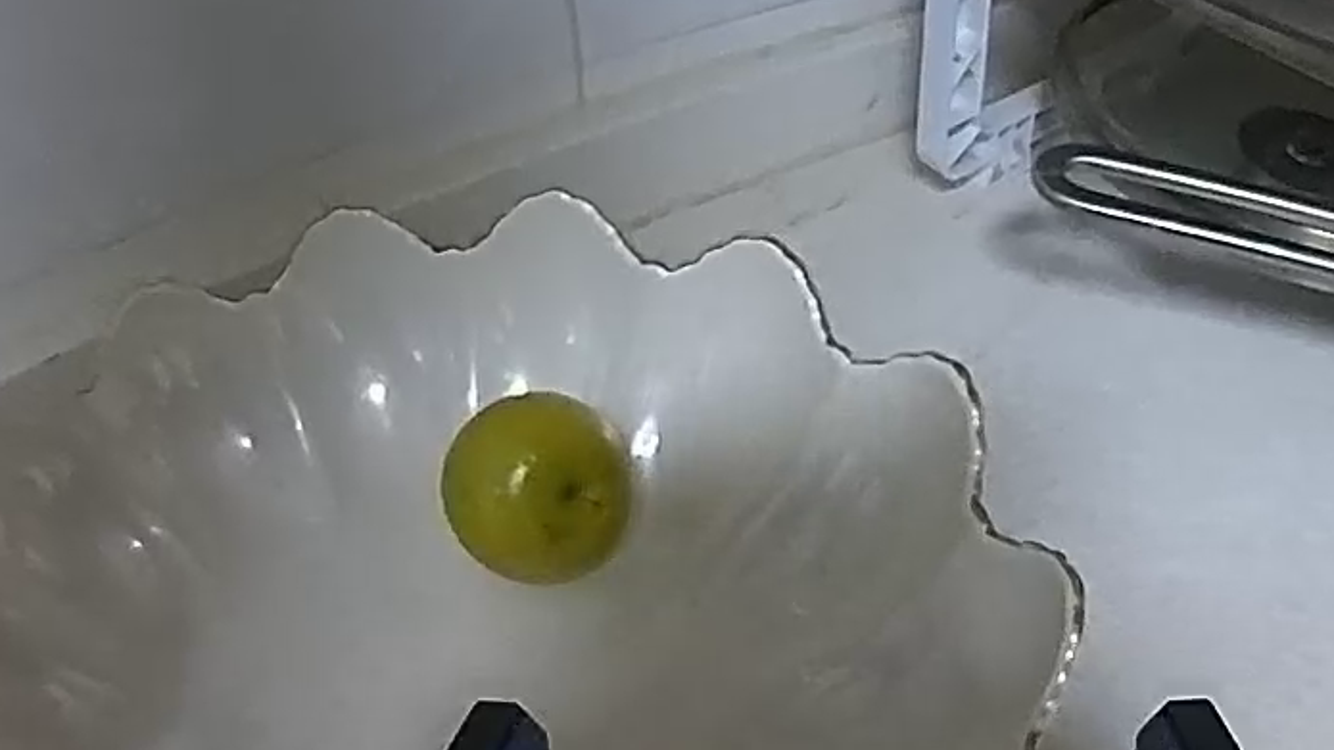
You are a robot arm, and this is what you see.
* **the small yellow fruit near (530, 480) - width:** 4.8cm
